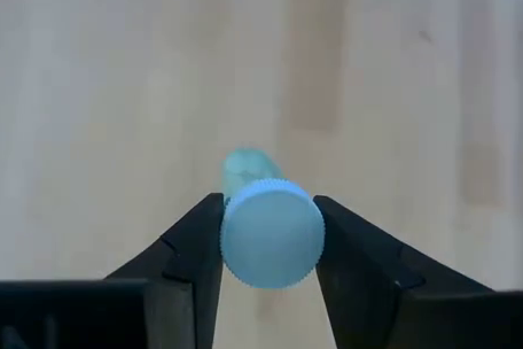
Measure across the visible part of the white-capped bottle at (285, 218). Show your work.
True span ≈ 2.4 cm
Edge pixels: (223, 218), (322, 218)
Span in the image = 322 − 223 = 99 px
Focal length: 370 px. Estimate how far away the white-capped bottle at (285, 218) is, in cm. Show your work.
Distance from the camera = focal length × true span / span in the image = 370 × 2.4 / 99 = 9.0 cm
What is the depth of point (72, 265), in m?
0.249
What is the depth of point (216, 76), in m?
0.273
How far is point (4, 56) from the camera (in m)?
0.263
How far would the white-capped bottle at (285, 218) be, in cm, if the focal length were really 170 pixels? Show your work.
Distance from the camera = focal length × true span / span in the image = 170 × 2.4 / 99 = 4.1 cm
